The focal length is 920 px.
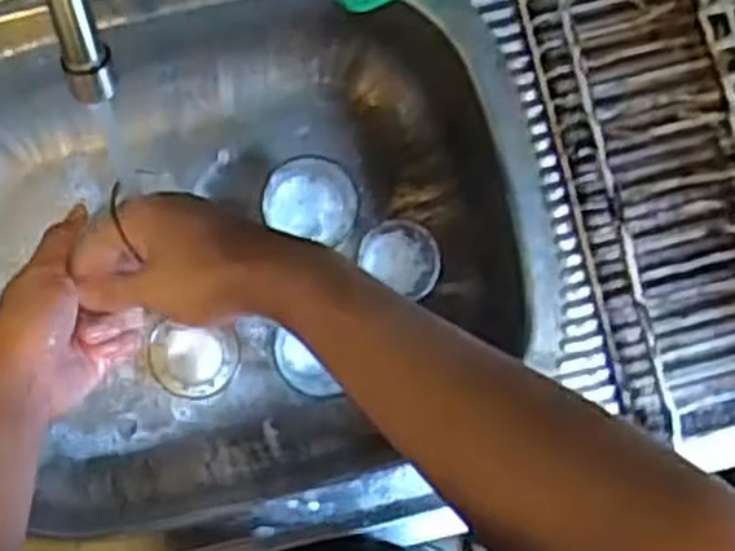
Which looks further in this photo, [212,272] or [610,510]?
[212,272]

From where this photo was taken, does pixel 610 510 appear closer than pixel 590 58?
Yes

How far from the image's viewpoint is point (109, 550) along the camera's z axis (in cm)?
64.1

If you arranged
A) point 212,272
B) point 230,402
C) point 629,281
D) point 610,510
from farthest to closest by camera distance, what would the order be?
point 230,402 > point 629,281 > point 212,272 > point 610,510

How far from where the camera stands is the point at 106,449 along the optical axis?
2.475 feet

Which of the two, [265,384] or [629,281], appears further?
[265,384]

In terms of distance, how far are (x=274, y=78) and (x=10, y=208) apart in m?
0.26

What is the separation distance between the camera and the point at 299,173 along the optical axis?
0.77 m

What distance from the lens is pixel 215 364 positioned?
29.45 inches

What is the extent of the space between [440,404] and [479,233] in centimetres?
36.2

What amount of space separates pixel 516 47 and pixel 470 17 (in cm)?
4.1

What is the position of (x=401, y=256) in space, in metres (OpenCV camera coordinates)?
(0.024, -0.014, 0.807)

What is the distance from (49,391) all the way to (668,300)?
17.60 inches

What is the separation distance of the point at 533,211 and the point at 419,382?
330 millimetres

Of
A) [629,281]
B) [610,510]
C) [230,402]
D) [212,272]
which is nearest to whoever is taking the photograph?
[610,510]

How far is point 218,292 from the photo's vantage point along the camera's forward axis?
1.531ft

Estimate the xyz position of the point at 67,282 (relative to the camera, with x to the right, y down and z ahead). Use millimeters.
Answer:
(-181, 4, 533)

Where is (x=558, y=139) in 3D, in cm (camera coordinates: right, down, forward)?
(13.2, -9.7, 72.3)

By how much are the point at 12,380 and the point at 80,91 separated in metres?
0.19

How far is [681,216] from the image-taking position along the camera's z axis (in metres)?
0.73

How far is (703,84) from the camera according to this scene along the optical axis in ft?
2.44

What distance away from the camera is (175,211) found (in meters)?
0.50

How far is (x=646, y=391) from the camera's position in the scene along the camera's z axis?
710mm
